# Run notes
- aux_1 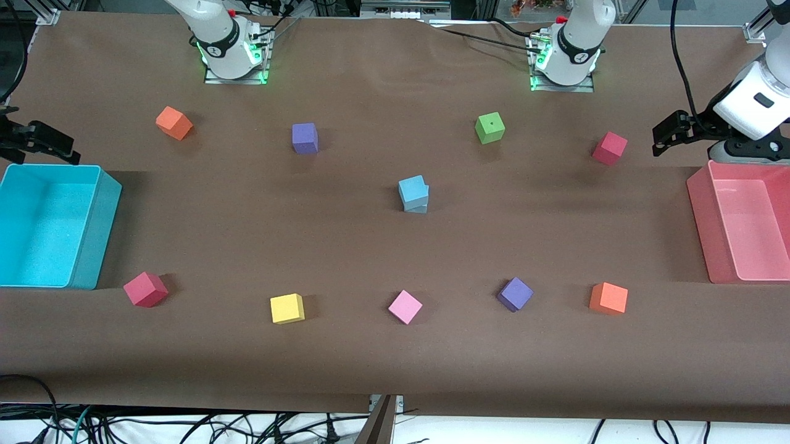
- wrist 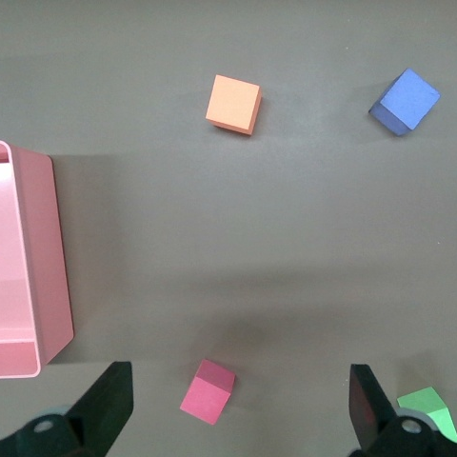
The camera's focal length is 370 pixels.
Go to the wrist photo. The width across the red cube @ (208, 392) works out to 6.0 centimeters.
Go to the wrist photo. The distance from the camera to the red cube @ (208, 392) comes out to 54.0 centimeters.
